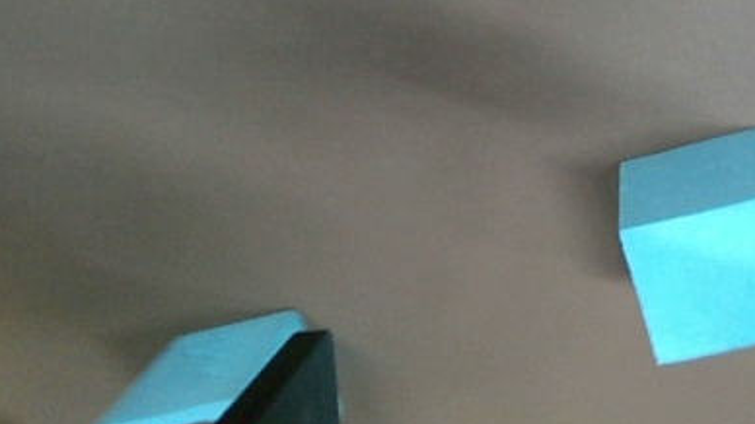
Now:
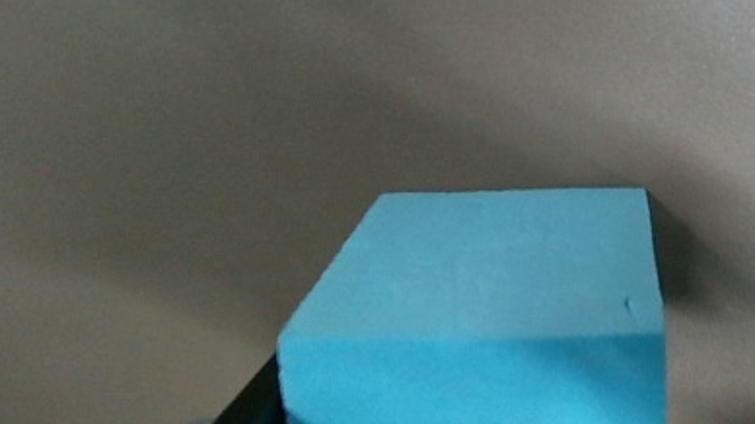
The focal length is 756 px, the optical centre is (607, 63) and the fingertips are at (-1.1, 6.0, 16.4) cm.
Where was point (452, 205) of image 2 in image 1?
[662, 159]
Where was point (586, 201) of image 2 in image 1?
[732, 140]
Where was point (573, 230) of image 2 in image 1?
[730, 156]
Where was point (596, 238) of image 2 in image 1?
[743, 157]
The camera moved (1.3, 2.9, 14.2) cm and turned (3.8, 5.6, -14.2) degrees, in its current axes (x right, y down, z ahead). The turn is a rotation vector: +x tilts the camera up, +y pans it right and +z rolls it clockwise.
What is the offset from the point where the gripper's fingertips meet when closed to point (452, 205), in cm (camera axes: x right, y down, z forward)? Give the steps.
Match in image 1: (662, 159)
Lens distortion: small
With the camera's turn undone = (662, 159) rotated by (-3.8, -5.6, 14.2) degrees = (557, 211)
Parallax in x = 557 − 452 = 105 px
Pixels from centre = 557 − 607 = -50 px
Depth = (focal length × move right − pixels from centre × move ahead) / parallax = (756 × 1.3 − (-50) × 14.2) / 105 = (982.8 − (-710)) / 105 = 1692.8 / 105 = 16.1 cm
Right of the camera = (x − centre x) × depth / focal length = (452 − 607) × 16.1 / 756 = -3.3 cm
Down from the camera = (y − centre y) × depth / focal length = (205 − 63) × 16.1 / 756 = 3.0 cm
Offset = (right, down, depth) − fingertips = (-3.3, 3.0, 16.1) − (-1.1, 6.0, 16.4) = (-2.2, -3.0, -0.3) cm
Between the fingers? no
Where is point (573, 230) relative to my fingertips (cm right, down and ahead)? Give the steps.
Match in image 1: (730, 156)
Lens distortion: small
With the camera's turn undone = (730, 156) rotated by (-3.8, -5.6, 14.2) degrees = (624, 224)
Parallax in x = 624 − 573 = 51 px
Pixels from centre = 624 − 607 = 17 px
Depth = (focal length × move right − pixels from centre × move ahead) / parallax = (756 × 1.3 − 17 × 14.2) / 51 = (982.8 − 241.4) / 51 = 741.4 / 51 = 14.5 cm
Right of the camera = (x − centre x) × depth / focal length = (573 − 607) × 14.5 / 756 = -0.7 cm
Down from the camera = (y − centre y) × depth / focal length = (230 − 63) × 14.5 / 756 = 3.2 cm
Offset = (right, down, depth) − fingertips = (-0.7, 3.2, 14.5) − (-1.1, 6.0, 16.4) = (0.4, -2.8, -1.9) cm
Between the fingers? no
